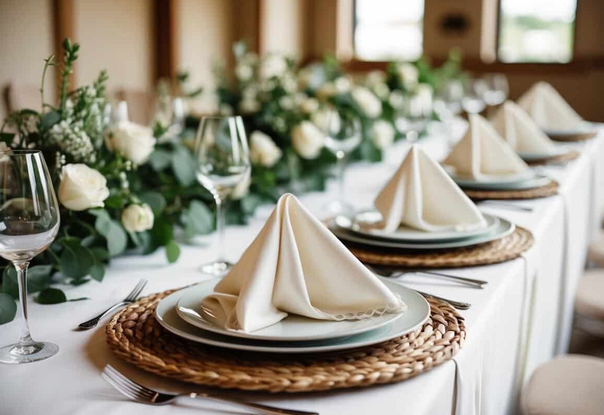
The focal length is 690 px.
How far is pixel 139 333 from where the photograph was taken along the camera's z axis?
0.85 meters

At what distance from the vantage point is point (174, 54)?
6.33m

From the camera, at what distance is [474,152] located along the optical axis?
1845mm

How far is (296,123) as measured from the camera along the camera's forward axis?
2165 millimetres

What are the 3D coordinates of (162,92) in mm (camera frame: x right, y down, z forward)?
(-472, -386, 2321)

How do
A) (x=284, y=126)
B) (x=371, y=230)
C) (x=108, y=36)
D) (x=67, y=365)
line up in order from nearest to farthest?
(x=67, y=365)
(x=371, y=230)
(x=284, y=126)
(x=108, y=36)

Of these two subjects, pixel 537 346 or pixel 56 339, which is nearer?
pixel 56 339

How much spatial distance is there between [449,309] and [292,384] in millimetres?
325

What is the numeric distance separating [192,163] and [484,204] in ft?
2.43

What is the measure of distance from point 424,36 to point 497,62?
2.95 feet

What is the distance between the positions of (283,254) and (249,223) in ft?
2.45

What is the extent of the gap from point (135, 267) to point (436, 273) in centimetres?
54

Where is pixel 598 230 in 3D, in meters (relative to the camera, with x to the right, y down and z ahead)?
(1.29, 0.10, 2.99)

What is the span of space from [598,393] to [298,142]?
102cm

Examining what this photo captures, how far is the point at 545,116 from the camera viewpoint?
308 cm

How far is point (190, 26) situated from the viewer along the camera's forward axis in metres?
6.68

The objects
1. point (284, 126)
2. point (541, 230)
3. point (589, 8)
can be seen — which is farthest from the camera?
point (589, 8)

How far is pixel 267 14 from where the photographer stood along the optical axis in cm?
761

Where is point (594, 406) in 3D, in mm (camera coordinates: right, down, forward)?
(613, 416, 1433)

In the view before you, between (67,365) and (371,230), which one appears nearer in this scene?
(67,365)

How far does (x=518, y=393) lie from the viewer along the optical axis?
147 centimetres

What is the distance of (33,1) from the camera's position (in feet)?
15.9

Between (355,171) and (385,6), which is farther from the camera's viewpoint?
(385,6)
